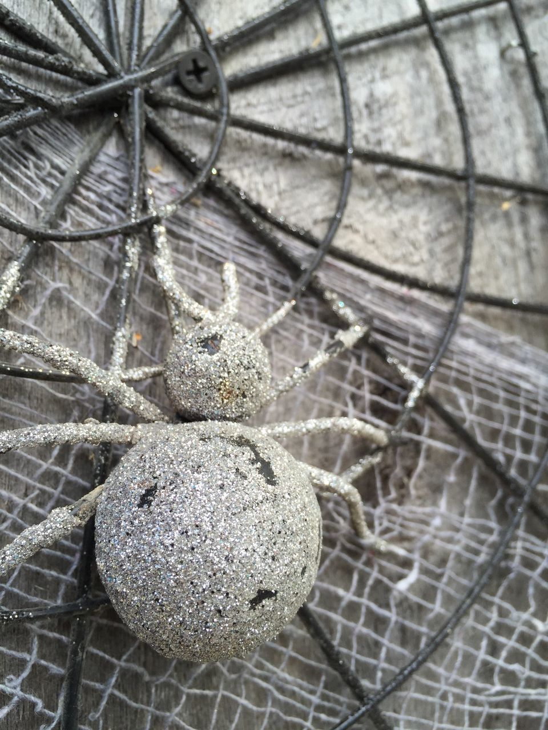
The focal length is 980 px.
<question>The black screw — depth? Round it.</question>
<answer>18 centimeters.</answer>
